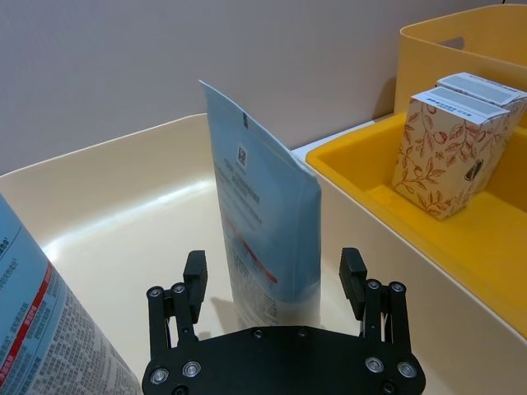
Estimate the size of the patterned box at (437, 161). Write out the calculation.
Real size: about 10.3 cm
Opposite edges: (420, 206), (464, 94)
Size in pixels = sqrt((464 - 420)^2 + (206 - 94)^2) = 120 px
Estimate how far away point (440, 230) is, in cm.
28.8
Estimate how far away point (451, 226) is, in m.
0.29
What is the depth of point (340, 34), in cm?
36.3
